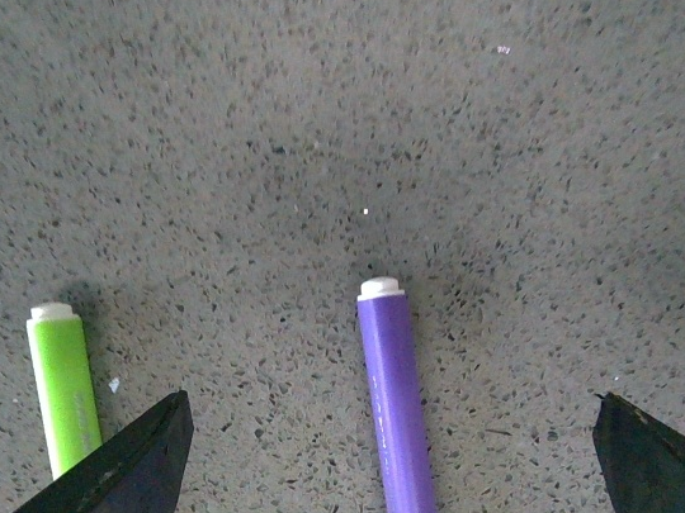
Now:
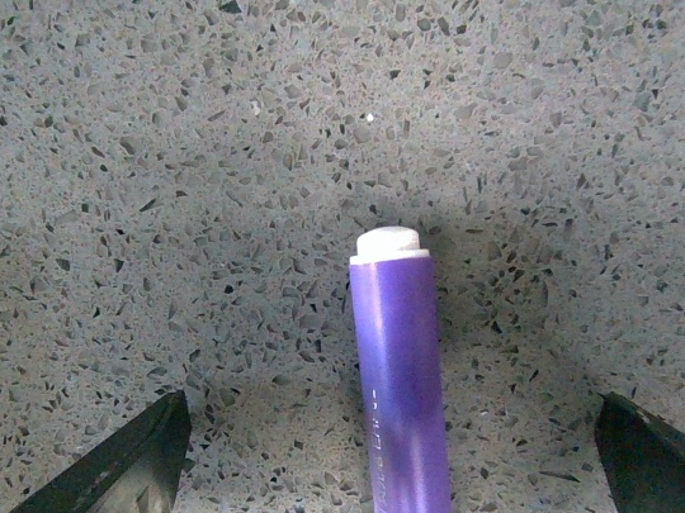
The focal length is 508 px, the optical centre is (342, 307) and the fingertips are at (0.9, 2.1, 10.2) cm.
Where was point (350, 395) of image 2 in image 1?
[361, 384]
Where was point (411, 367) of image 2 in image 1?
[397, 362]
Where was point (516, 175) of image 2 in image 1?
[458, 242]
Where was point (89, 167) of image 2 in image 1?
[195, 248]
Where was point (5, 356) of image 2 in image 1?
[143, 367]
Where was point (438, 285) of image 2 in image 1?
[413, 312]
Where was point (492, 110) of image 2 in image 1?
[440, 204]
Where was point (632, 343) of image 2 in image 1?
[538, 344]
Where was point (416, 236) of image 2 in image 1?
[396, 282]
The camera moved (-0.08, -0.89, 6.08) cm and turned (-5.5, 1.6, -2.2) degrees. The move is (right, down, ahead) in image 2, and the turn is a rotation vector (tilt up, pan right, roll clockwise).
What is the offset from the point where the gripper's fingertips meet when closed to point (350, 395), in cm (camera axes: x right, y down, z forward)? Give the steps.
Same point in image 1: (361, 384)
Lens distortion: small
Without the rotation = (361, 384) rotated by (5.5, -1.6, 2.2) degrees = (345, 335)
Shift in y = 335 - 395 = -60 px
Pixels from centre = 335 - 307 = 28 px
Depth = (focal length * move down - pixels from centre * move ahead) / shift = (508 * (-0.89) - 28 * 6.08) / (-60) = (-452.12 - 170.24) / (-60) = -622.36 / (-60) = 10.4 cm
Right of the camera = (x - centre x) * depth / focal length = (350 - 342) * 10.4 / 508 = 0.2 cm
Down from the camera = (y - centre y) * depth / focal length = (395 - 307) * 10.4 / 508 = 1.8 cm
From the fingertips = (right, down, depth) - fingertips = (0.2, 1.8, 10.4) - (0.9, 2.1, 10.2) = (-0.7, -0.3, 0.2) cm
If I closed now, would that point be between the fingertips? yes
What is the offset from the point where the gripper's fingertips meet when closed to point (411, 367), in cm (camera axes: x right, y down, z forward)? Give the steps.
Same point in image 1: (397, 362)
Lens distortion: small
Without the rotation = (397, 362) rotated by (5.5, -1.6, 2.2) degrees = (381, 315)
Shift in y = 315 - 367 = -52 px
Pixels from centre = 315 - 307 = 8 px
Depth = (focal length * move down - pixels from centre * move ahead) / shift = (508 * (-0.89) - 8 * 6.08) / (-52) = (-452.12 - 48.64) / (-52) = -500.76 / (-52) = 9.6 cm
Right of the camera = (x - centre x) * depth / focal length = (411 - 342) * 9.6 / 508 = 1.3 cm
Down from the camera = (y - centre y) * depth / focal length = (367 - 307) * 9.6 / 508 = 1.1 cm
From the fingertips = (right, down, depth) - fingertips = (1.3, 1.1, 9.6) - (0.9, 2.1, 10.2) = (0.4, -1.0, -0.6) cm
If I closed now, would that point be between the fingertips? maybe
